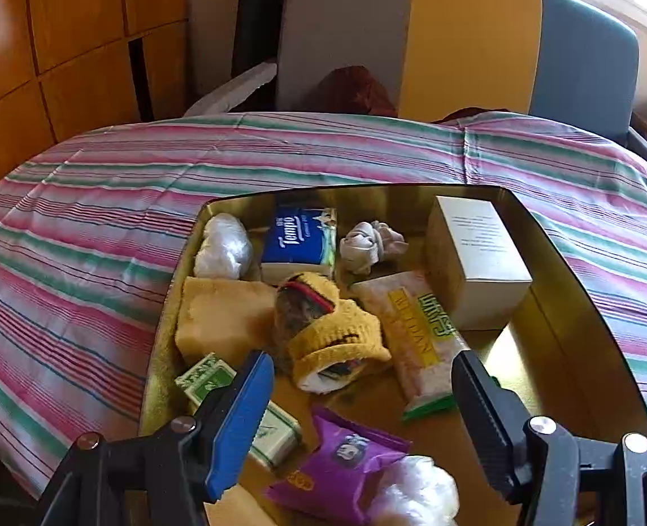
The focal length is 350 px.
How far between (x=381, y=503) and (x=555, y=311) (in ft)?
0.633

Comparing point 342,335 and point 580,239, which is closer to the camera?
point 342,335

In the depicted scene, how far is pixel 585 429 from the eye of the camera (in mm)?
165

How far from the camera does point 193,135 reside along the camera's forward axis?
0.512 metres

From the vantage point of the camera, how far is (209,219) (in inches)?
11.06

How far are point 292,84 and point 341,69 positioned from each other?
0.160m

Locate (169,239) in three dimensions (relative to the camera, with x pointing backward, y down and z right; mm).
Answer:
(-330, -24, -158)

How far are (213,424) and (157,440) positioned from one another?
16 mm

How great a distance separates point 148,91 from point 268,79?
1.545 feet

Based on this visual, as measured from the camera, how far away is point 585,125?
2.515 feet

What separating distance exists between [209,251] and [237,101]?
0.654m

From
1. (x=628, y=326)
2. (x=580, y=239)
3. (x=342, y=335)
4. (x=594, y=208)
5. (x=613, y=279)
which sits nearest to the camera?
(x=342, y=335)

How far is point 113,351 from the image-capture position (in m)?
0.235

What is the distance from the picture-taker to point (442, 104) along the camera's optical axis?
2.878 feet

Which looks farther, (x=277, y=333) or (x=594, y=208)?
(x=594, y=208)

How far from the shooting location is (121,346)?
0.239m

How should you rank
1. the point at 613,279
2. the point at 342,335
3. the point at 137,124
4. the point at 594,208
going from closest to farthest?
1. the point at 342,335
2. the point at 613,279
3. the point at 594,208
4. the point at 137,124

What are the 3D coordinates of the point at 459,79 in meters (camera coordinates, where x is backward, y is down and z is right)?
(-0.824, -0.520, 0.368)

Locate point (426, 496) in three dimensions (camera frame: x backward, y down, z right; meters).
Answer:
(-0.133, 0.112, 0.046)

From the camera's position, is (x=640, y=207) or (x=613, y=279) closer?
(x=613, y=279)

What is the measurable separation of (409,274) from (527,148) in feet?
1.202

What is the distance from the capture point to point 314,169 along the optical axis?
412 millimetres

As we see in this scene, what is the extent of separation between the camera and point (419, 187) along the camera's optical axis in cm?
29.1
